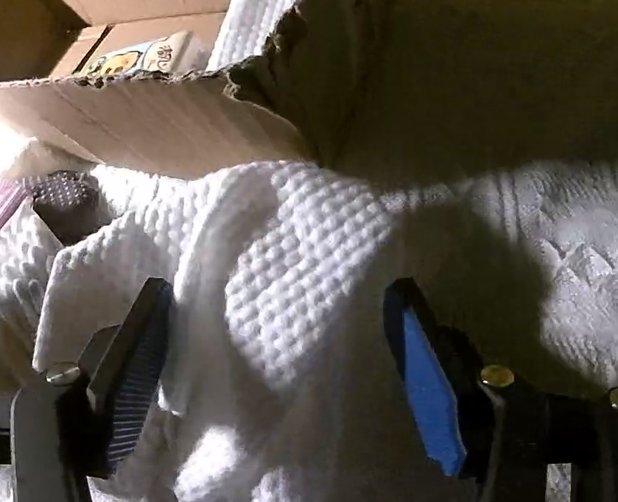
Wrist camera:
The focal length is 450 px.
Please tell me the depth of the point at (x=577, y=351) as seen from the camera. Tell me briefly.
Looks like 4.2 inches.
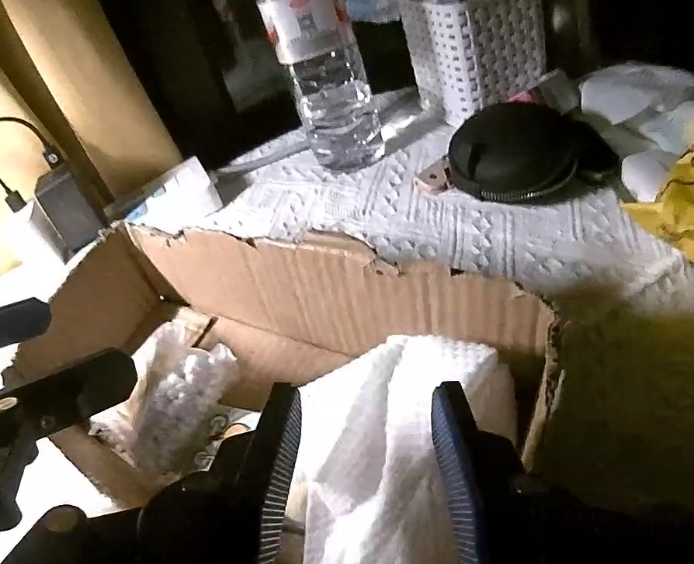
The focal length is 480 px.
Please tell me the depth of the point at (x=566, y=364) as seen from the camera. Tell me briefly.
Looks like 8.3 inches.
